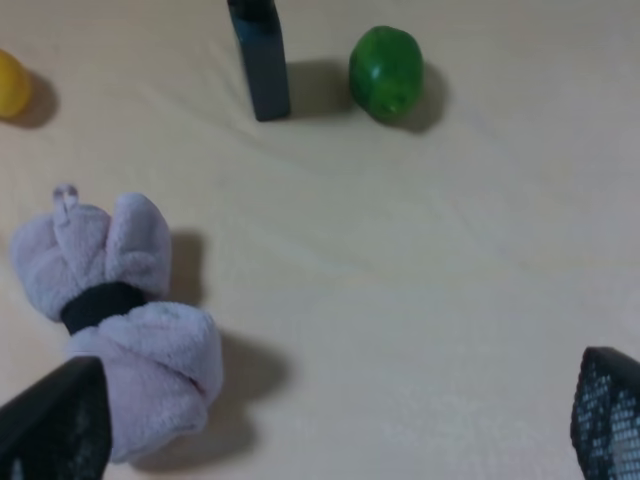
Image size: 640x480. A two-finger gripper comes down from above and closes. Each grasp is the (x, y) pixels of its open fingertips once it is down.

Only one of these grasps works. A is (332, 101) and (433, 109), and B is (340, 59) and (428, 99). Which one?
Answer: B

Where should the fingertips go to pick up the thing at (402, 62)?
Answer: [[336, 72], [435, 78]]

